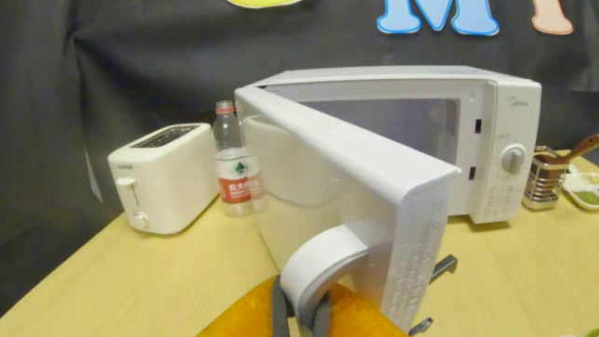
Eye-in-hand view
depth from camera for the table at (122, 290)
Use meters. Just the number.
0.36
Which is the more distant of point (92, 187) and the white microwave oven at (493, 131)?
point (92, 187)
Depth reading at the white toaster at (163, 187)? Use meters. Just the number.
0.47
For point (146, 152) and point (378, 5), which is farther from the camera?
point (378, 5)
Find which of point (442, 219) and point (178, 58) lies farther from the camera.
point (178, 58)
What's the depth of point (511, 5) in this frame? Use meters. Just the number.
0.57
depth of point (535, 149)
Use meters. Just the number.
0.47
